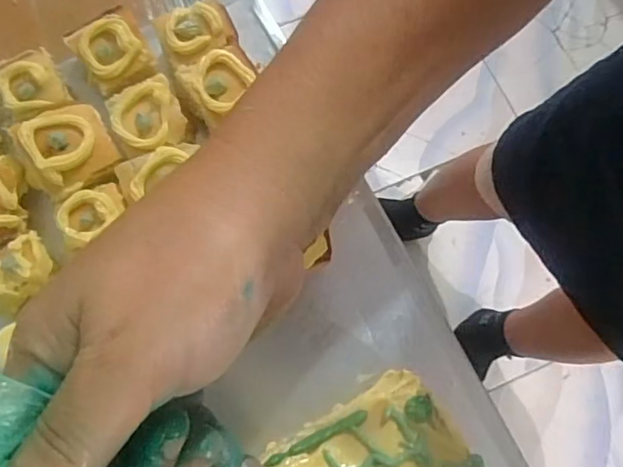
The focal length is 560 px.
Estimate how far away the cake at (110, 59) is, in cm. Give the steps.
Edges: (94, 20), (132, 85)
Physical size ~ 3.6 cm
Apparent size = sqrt((132 - 94)**2 + (85 - 20)**2) = 75 px
Depth = focal length * physical size / apparent size = 560 * 3.6 / 75 = 26.9 cm
